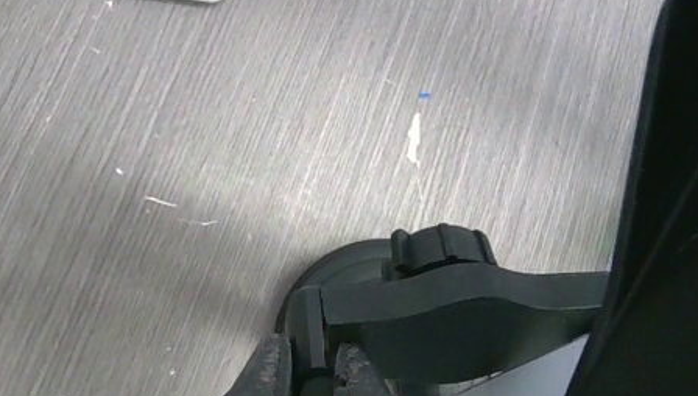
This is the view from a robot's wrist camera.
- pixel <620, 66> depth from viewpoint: 46.9 cm.
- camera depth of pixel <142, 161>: 34.1 cm.
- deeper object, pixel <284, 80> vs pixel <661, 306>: Pixel <284, 80>.
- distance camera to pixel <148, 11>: 35.8 cm.
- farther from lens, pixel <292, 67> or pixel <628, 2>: Pixel <628, 2>.
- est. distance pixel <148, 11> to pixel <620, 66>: 30.7 cm.
